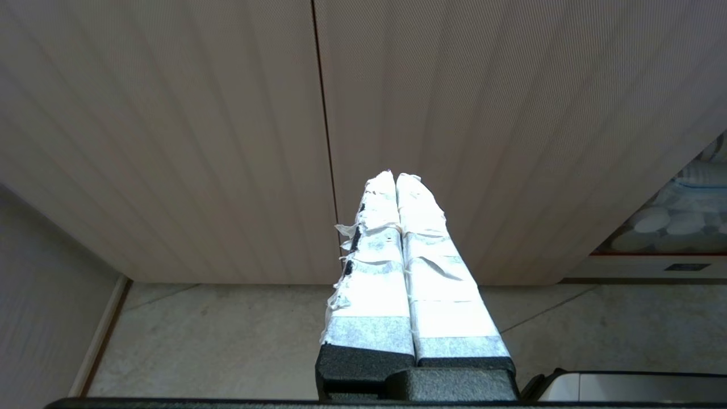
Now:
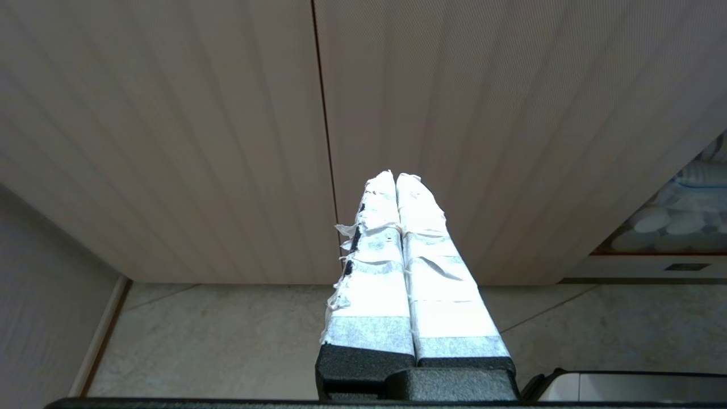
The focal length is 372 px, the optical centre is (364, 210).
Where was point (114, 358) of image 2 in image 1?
[114, 358]
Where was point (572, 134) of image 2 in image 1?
[572, 134]
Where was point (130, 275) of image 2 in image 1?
[130, 275]
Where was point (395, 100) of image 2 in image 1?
[394, 101]
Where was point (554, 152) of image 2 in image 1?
[554, 152]
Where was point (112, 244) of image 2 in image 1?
[112, 244]
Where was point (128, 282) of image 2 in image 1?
[128, 281]
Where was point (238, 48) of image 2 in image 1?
[237, 49]
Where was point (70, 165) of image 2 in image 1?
[70, 165]
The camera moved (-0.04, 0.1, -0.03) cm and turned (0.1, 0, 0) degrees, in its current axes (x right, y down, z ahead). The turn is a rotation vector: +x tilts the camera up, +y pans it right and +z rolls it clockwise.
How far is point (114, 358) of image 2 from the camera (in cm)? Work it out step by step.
Same point in image 1: (114, 358)
Lens distortion: small
Corrected for the turn = (114, 358) rotated by (-0.1, 0, 0) degrees = (114, 359)
Disparity in y = 359 − 358 = 1 px, too small to triangulate
Depth by eye ≈ 70.6 cm
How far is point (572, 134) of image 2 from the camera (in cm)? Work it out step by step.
Same point in image 1: (572, 134)
Lens distortion: small
Corrected for the turn = (572, 134) rotated by (-0.1, 0, 0) degrees = (572, 135)
Disparity in y = 135 − 134 = 1 px, too small to triangulate
Depth by eye ≈ 38.4 cm
